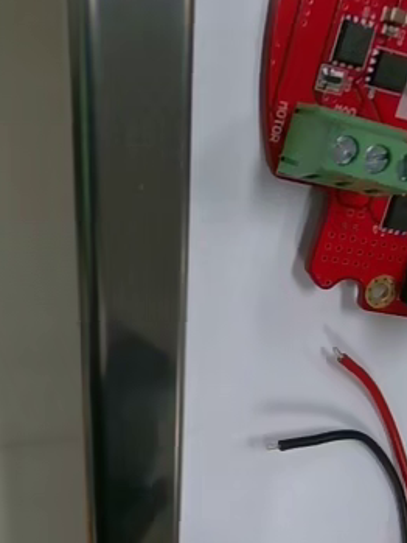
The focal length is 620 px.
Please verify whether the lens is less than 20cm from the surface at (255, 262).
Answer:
yes
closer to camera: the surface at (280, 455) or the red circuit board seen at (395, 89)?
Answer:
the red circuit board seen at (395, 89)
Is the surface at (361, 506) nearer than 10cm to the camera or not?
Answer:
no
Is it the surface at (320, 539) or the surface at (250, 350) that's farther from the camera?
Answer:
the surface at (320, 539)
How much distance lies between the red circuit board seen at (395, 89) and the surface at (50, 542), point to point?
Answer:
~12cm
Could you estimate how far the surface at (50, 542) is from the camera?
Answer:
~14cm
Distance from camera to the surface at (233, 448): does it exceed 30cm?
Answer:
no
